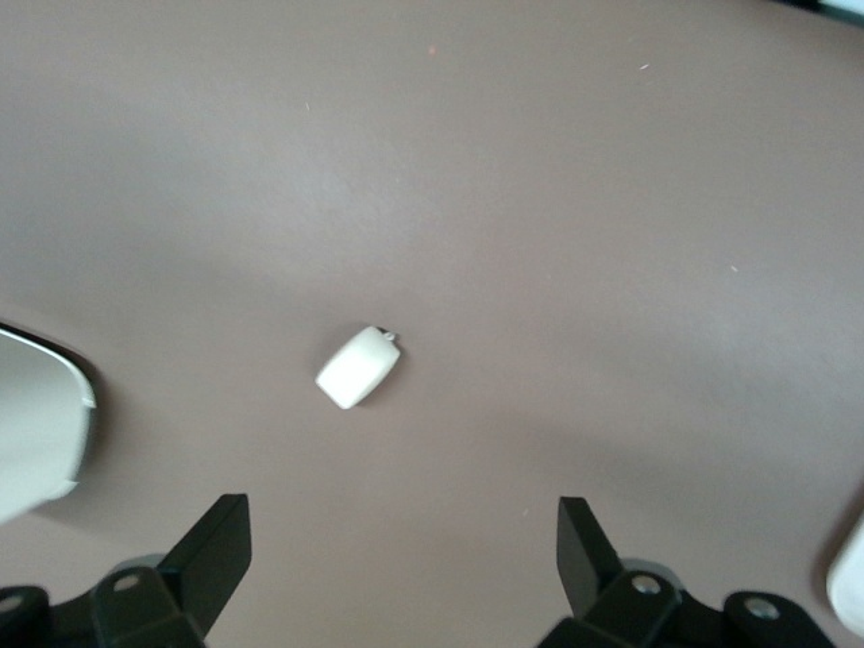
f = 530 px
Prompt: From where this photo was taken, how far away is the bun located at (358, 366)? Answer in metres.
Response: It's roughly 0.385 m from the lens.

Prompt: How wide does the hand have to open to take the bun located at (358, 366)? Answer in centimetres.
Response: Maybe 4.0 cm.

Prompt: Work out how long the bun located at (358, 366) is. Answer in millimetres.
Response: Approximately 68 mm.

